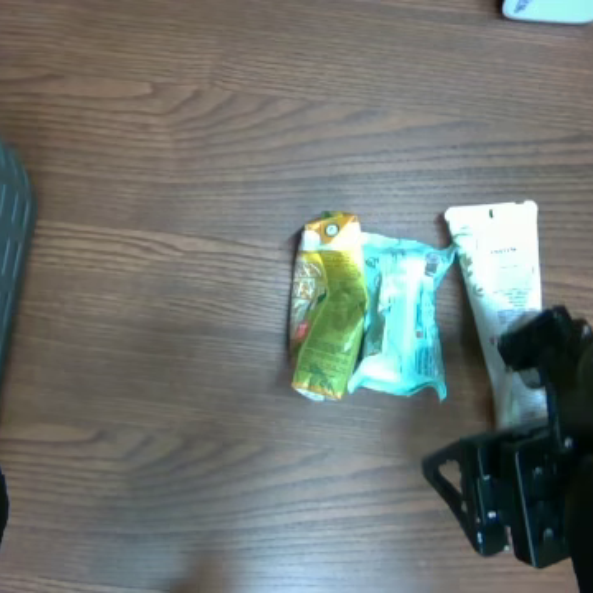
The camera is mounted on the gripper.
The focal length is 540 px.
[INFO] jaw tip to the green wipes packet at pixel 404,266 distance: 32.7 centimeters.
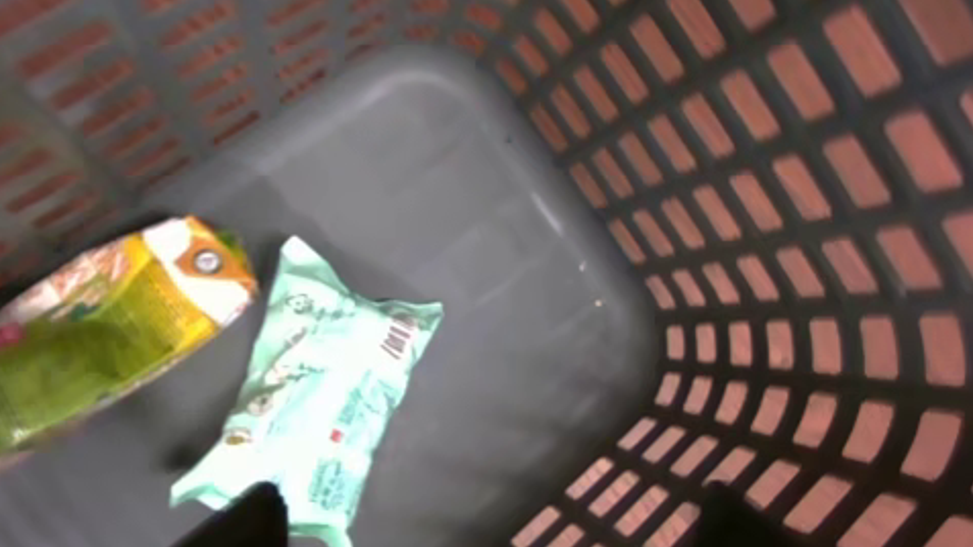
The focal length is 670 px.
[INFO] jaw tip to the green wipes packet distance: 20.9 centimeters.
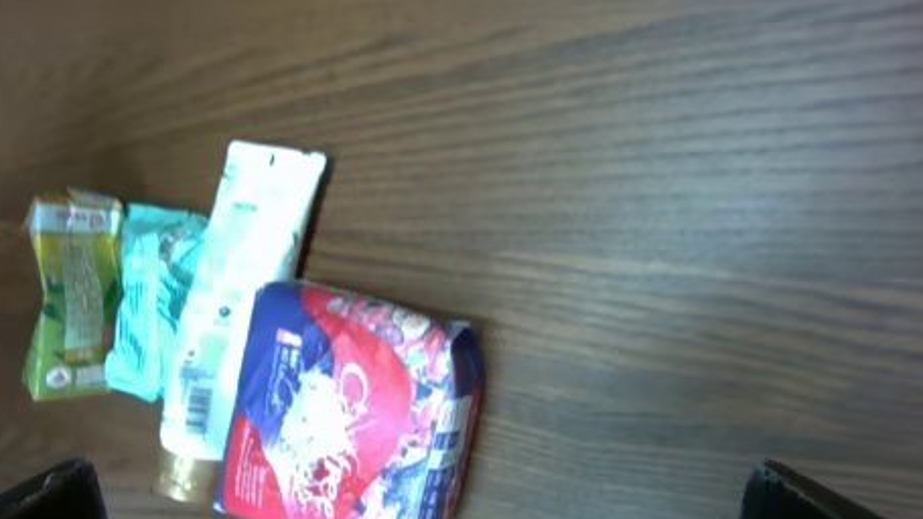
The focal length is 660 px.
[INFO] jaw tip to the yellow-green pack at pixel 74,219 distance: 39.5 centimeters.
